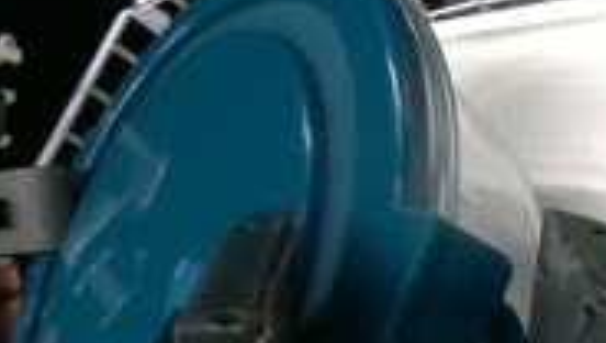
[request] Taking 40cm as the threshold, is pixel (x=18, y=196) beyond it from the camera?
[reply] no
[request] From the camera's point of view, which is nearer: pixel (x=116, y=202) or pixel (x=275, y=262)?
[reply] Looking at pixel (x=116, y=202) and pixel (x=275, y=262), the camera sits closer to pixel (x=275, y=262).
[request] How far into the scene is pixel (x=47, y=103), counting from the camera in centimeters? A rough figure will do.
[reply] Measured from the camera, pixel (x=47, y=103) is 117cm away.
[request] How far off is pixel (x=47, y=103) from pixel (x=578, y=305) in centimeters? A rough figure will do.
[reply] The vector from pixel (x=578, y=305) to pixel (x=47, y=103) has a length of 118cm.
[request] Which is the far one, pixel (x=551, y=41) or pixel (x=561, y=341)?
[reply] Between pixel (x=551, y=41) and pixel (x=561, y=341), the greater distance from the camera belongs to pixel (x=551, y=41).
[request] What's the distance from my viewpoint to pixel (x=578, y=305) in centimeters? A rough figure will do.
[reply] The z-distance from the camera to pixel (x=578, y=305) is 8cm.
